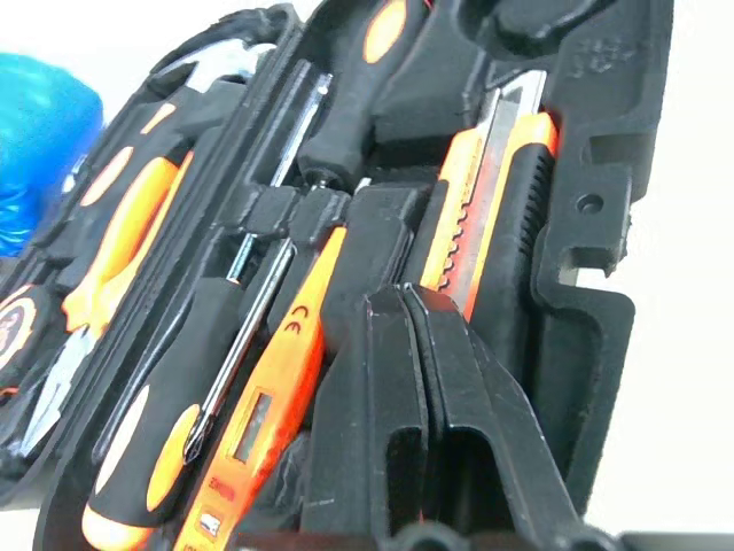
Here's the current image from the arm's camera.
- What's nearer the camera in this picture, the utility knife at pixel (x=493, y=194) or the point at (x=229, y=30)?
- the utility knife at pixel (x=493, y=194)
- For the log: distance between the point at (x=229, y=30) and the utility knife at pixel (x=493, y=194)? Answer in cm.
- roughly 20.0 centimetres
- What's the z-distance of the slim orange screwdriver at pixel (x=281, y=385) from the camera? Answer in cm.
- roughly 11.3 centimetres
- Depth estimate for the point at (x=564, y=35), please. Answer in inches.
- roughly 5.0 inches
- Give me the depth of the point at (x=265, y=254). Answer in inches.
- roughly 5.9 inches
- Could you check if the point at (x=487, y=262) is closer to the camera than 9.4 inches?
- yes
